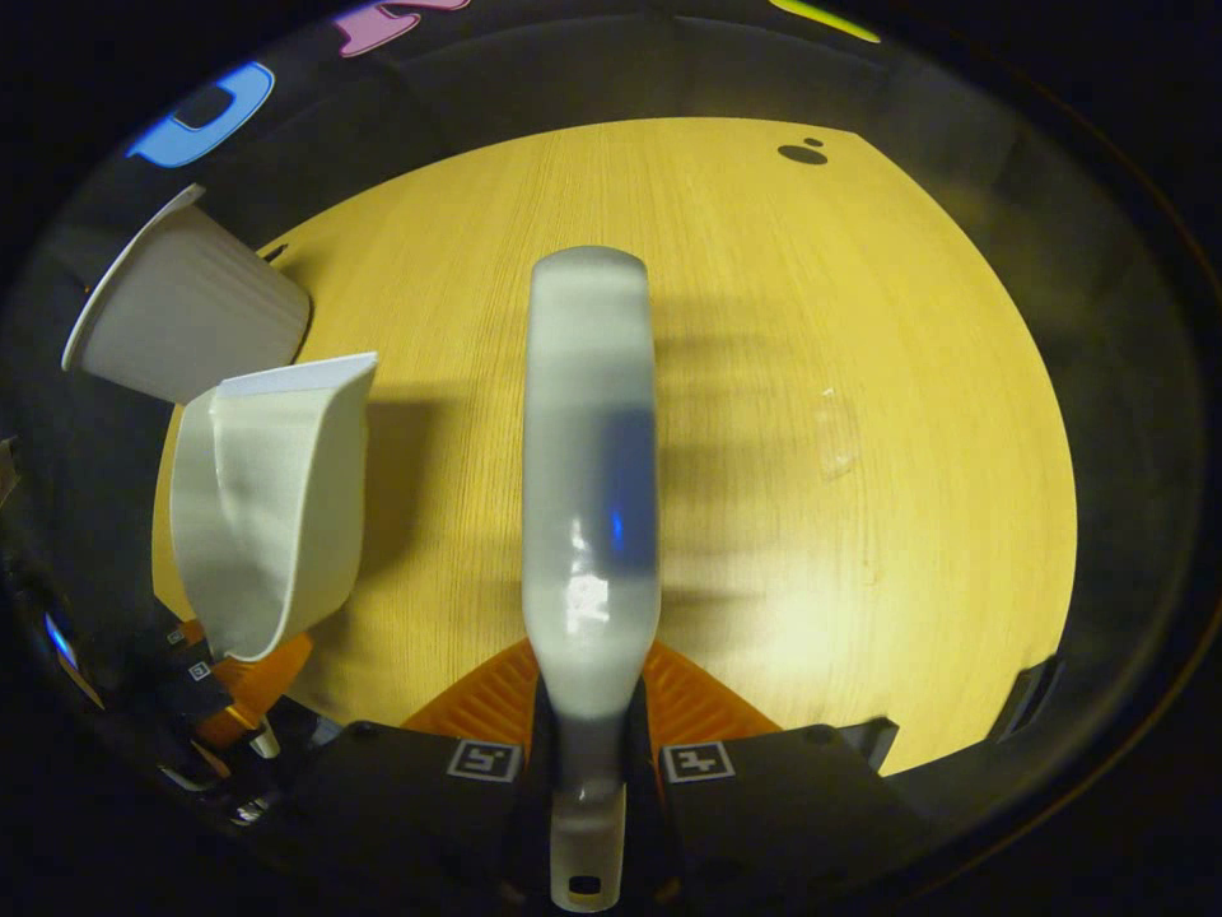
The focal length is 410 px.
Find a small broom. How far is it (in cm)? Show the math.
Position in the image: (589, 484)
Opposite edges: (522, 580), (658, 580)
Size in the image = 658 - 522 = 136 px
Real size ≈ 3.3 cm
Distance = focal length · real size / size in the image = 410 · 3.3 / 136 = 9.9 cm
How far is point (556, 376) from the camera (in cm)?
9.9
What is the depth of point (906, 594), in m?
0.173
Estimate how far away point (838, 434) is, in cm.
20.2
